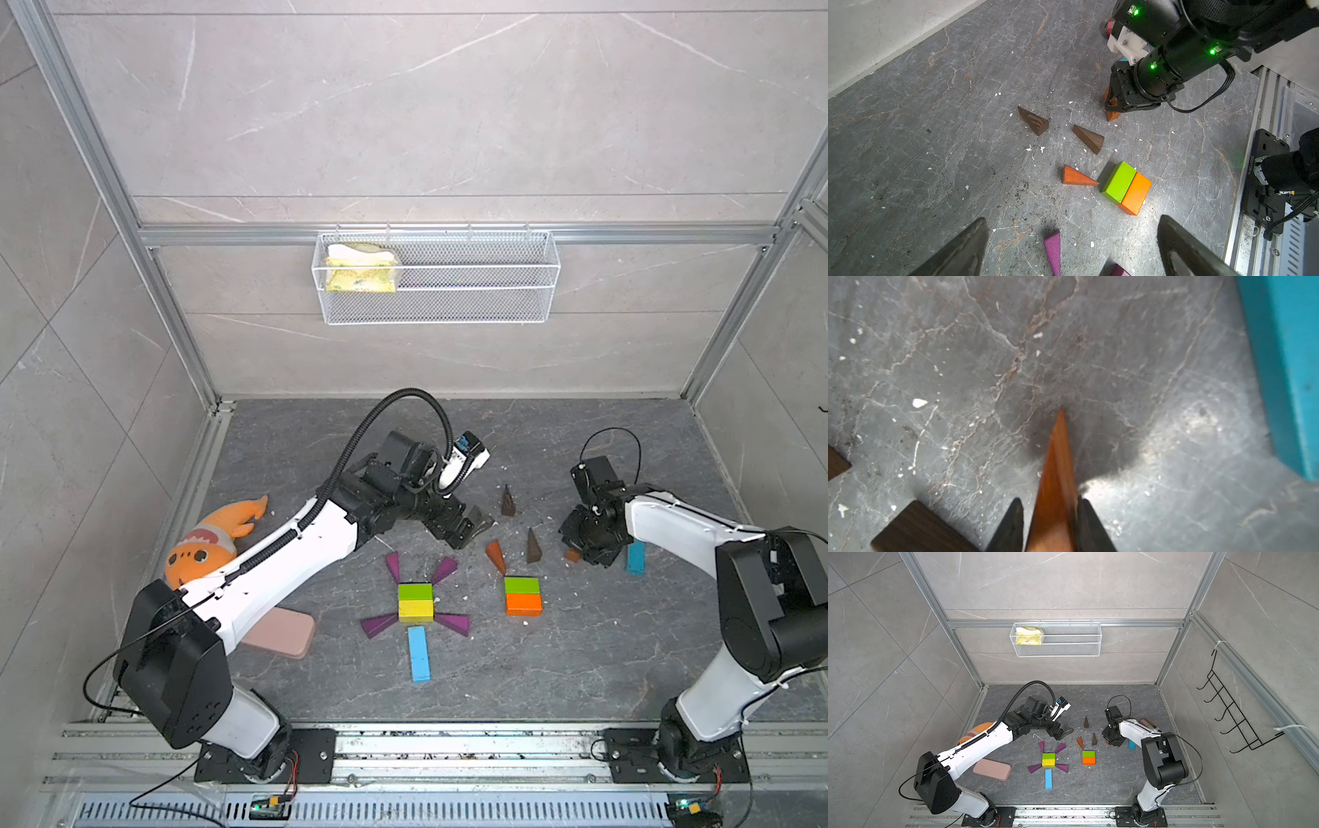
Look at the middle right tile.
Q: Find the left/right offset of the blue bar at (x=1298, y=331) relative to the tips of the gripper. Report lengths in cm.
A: The side offset from the fingertips to the blue bar at (x=1298, y=331) works out to 7.6 centimeters right.
